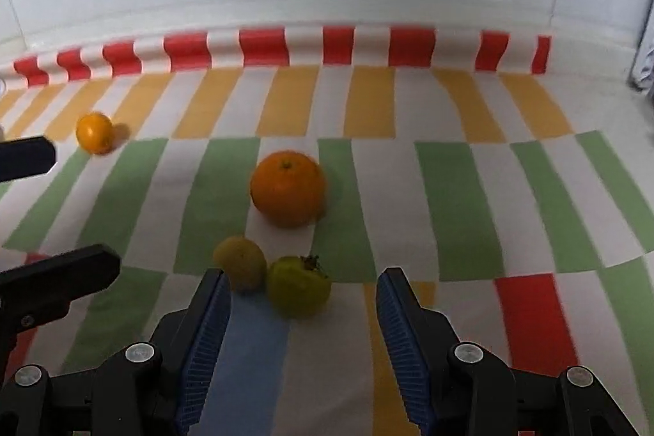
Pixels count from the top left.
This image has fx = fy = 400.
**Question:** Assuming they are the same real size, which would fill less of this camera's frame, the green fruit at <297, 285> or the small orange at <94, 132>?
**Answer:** the small orange

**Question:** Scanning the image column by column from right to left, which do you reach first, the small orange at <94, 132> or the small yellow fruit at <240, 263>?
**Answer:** the small yellow fruit

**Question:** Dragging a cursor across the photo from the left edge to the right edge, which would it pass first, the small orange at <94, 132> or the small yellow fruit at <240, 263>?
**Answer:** the small orange

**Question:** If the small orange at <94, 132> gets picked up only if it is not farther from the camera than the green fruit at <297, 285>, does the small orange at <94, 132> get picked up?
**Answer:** no

